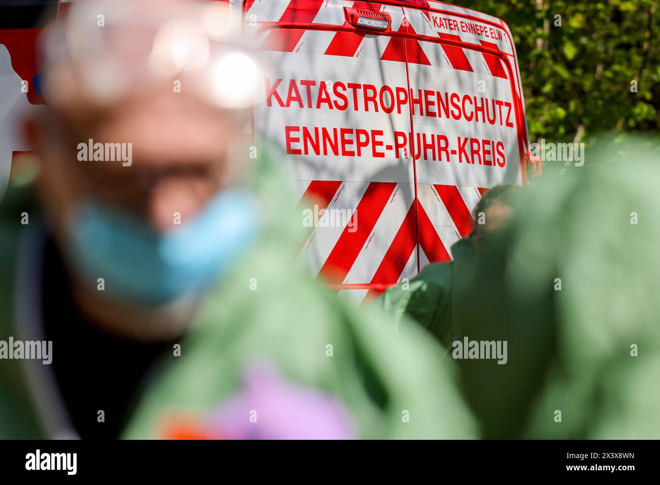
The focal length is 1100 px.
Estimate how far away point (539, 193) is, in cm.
91.0
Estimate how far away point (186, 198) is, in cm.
87.8
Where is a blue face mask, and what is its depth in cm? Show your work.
Location: (163, 252)
Edge pixels: (72, 259), (255, 235)
Span in the image = √((255 - 72)² + (259 - 235)²) = 185 px
Real span ≈ 15.0 cm
Depth = focal length · real span / span in the image = 1100 · 15.0 / 185 = 89.2 cm
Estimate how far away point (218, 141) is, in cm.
86.0
